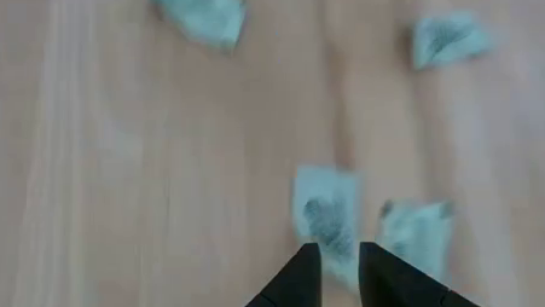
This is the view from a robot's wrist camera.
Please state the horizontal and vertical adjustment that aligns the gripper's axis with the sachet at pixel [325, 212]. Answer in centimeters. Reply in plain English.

Move the gripper 0.2 cm right and 2.0 cm down.

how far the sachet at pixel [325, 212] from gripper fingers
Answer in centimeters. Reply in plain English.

My estimate: 7.9 cm.

